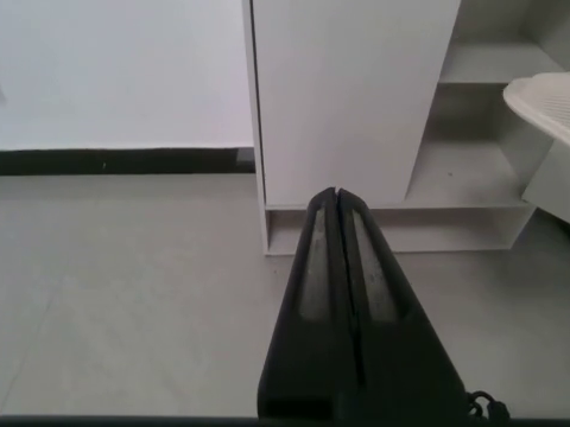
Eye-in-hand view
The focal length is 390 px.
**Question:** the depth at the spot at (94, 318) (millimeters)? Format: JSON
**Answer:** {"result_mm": 749}

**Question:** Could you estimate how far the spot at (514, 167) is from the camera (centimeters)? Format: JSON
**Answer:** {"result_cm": 78.0}

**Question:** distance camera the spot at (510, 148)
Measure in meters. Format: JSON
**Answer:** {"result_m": 0.798}

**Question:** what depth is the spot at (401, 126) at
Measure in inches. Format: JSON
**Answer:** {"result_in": 24.1}

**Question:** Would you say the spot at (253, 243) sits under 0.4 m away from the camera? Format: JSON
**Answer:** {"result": false}

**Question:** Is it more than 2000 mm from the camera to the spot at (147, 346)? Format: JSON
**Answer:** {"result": false}

